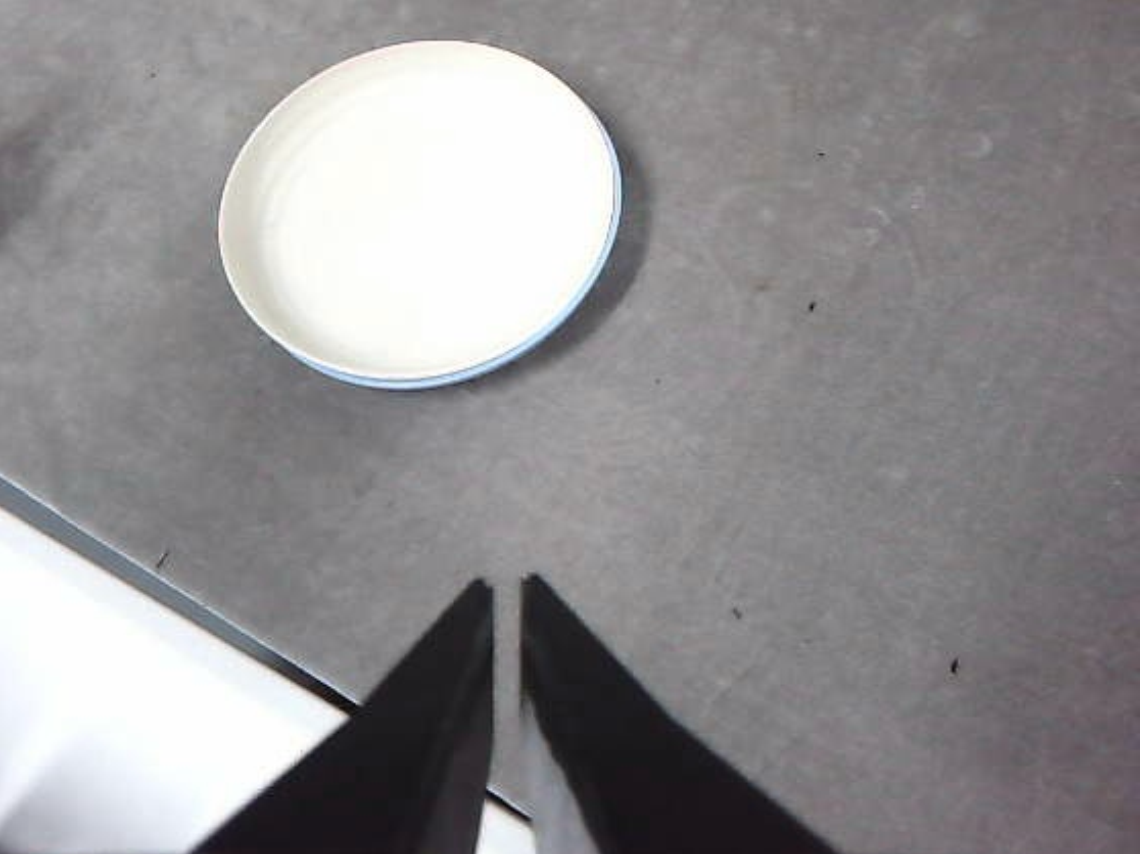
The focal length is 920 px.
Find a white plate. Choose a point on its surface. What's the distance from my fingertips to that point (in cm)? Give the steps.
Where the fingertips would meet: at (510, 608), depth ≈ 12.3 cm
White plate: at (419, 207), depth ≈ 48.7 cm
Ahead = object depth − fingertip depth = 48.7 − 12.3 = 36.4 cm
Right of the fingertips ≈ -4.5 cm
Down from the fingertips ≈ -12.5 cm
Total distance = √(ahead² + right² + down²) = √(36.4² + (-4.5)² + (-12.5)²) = 38.7 cm
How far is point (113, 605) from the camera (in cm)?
44.0
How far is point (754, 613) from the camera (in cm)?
37.8
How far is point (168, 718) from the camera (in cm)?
41.1
